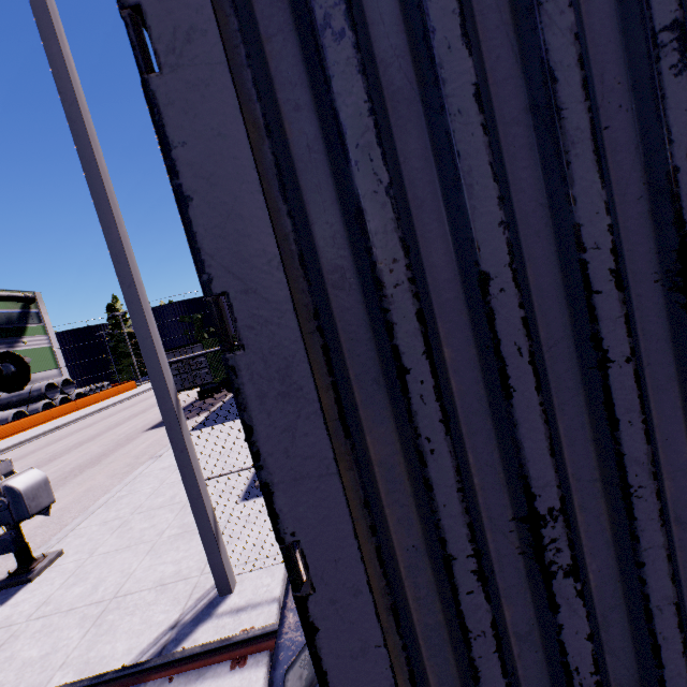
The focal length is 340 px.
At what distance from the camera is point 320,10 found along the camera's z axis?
0.87m

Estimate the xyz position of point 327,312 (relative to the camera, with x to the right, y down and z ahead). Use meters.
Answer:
(-0.04, -0.09, 0.96)

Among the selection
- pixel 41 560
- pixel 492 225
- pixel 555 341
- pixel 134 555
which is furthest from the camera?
pixel 41 560

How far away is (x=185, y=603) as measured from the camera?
4305 mm

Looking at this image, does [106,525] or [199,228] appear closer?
[199,228]

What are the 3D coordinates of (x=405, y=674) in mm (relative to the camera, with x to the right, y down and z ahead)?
(188, 1011, 1049)

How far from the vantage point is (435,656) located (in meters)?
1.08

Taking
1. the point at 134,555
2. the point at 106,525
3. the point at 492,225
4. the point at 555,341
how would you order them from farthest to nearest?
the point at 106,525 > the point at 134,555 > the point at 555,341 > the point at 492,225

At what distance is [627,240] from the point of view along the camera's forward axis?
0.97 m

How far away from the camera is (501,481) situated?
1031 mm

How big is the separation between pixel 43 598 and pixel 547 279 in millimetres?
7724

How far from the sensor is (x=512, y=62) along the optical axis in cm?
92

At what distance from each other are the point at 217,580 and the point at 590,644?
442 cm

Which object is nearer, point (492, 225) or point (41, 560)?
point (492, 225)

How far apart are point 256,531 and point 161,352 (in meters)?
3.29

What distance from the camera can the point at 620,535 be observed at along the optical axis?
41.0 inches

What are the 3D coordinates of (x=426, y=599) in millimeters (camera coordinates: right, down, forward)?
(257, 791, 1062)

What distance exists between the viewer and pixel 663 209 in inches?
37.4

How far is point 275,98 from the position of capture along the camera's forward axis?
0.92 metres

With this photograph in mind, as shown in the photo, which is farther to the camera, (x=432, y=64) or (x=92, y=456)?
(x=92, y=456)

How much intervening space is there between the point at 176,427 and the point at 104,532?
4709 mm

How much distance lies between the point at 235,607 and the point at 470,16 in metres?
5.30

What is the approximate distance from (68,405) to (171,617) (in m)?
37.4
